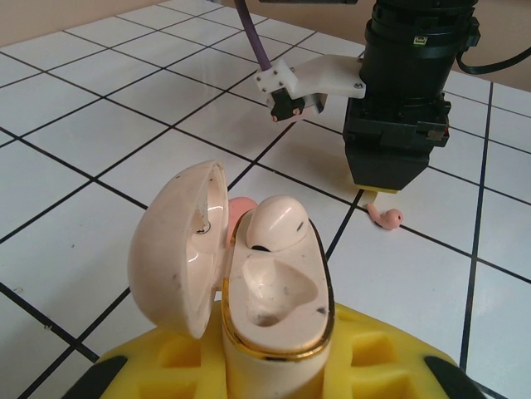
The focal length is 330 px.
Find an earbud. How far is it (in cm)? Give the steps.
Location: (279, 224)
Edge pixels: (250, 224), (309, 224)
Size in pixels = 309 - 250 = 59 px
True size ≈ 1.5 cm
Distance from the camera = focal length × true size / size in pixels = 330 × 1.5 / 59 = 8.4 cm
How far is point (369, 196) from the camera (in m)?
0.293
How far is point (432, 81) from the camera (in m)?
0.205
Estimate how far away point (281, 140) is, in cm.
34.3
